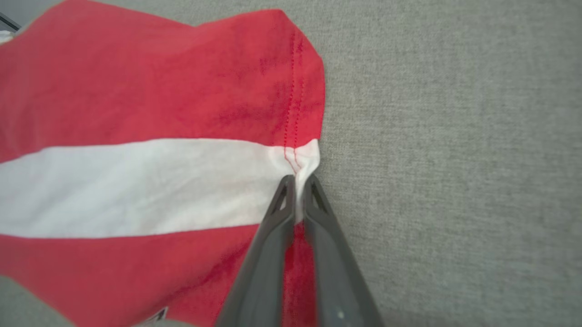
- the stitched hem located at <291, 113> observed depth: 112 millimeters
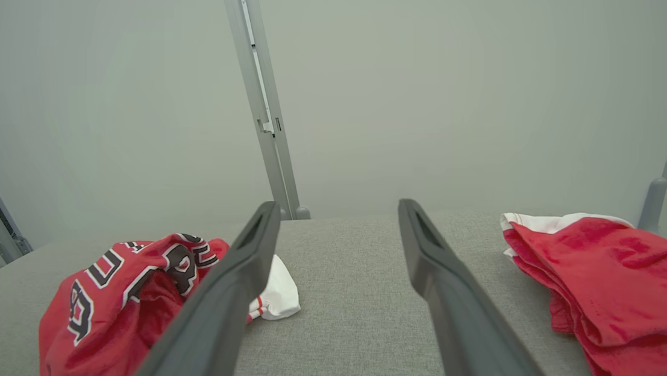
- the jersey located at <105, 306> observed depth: 204 millimeters
